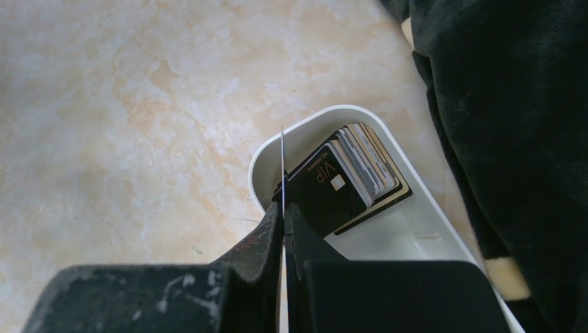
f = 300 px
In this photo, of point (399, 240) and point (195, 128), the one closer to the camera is point (399, 240).
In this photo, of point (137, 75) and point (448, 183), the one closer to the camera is point (448, 183).
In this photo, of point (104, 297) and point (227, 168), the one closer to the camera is point (104, 297).
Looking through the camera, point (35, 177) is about 31 centimetres away.
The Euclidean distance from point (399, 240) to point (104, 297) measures 25 centimetres.
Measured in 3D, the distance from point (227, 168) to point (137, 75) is 15 centimetres.
